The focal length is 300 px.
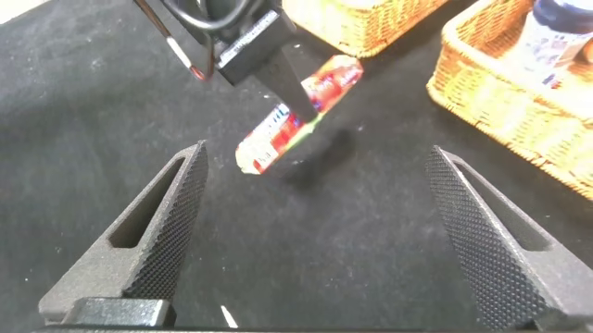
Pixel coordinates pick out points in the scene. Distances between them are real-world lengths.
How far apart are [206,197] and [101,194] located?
11.8cm

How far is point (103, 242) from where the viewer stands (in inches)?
3.35

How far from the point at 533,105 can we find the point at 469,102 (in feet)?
0.177

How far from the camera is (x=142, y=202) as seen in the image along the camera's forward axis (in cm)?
9.9

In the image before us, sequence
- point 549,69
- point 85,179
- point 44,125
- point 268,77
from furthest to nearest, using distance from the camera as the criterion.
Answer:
point 44,125, point 85,179, point 549,69, point 268,77

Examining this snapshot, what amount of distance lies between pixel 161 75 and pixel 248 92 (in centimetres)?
13.5

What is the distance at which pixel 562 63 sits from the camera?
26.0 centimetres

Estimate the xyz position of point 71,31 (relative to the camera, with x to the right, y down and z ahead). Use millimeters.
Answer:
(-372, -230, 496)

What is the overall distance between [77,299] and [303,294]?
0.184m

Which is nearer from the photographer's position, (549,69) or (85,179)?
(549,69)

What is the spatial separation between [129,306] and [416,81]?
13.18 inches

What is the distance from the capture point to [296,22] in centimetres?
41.3

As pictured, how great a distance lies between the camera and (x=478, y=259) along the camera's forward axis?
88 mm

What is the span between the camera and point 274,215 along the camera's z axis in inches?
10.63

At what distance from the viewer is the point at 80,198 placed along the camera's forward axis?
1.030ft

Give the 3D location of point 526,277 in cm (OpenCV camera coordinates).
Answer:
(5.4, 2.5, 6.9)

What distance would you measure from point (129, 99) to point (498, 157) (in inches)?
16.54

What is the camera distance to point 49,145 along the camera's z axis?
362 millimetres

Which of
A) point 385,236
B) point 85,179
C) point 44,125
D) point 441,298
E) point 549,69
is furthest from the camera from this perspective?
point 44,125

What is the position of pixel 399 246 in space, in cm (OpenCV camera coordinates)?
(8.4, 6.1, 23.9)

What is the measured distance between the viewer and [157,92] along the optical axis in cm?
38.4

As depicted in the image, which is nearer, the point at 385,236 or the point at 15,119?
the point at 385,236
